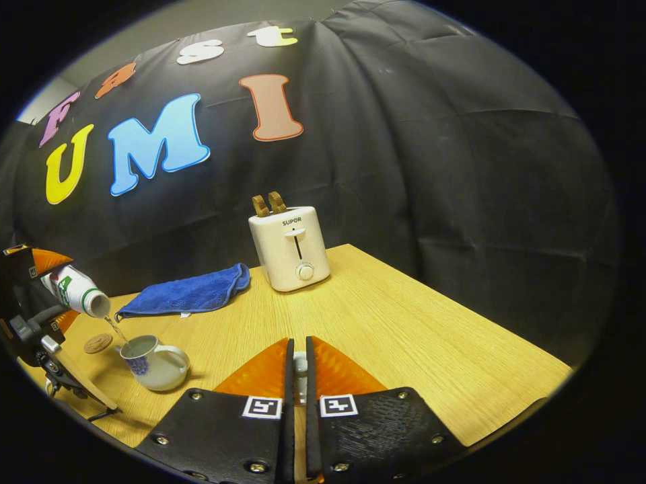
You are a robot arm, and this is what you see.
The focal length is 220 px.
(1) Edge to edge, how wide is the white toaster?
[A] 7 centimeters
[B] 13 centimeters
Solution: B
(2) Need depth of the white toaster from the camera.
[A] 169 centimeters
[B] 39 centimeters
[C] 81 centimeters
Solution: B
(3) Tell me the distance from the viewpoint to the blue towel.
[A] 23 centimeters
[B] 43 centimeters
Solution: B
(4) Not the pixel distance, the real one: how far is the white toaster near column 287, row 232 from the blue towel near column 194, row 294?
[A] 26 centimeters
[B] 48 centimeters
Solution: A
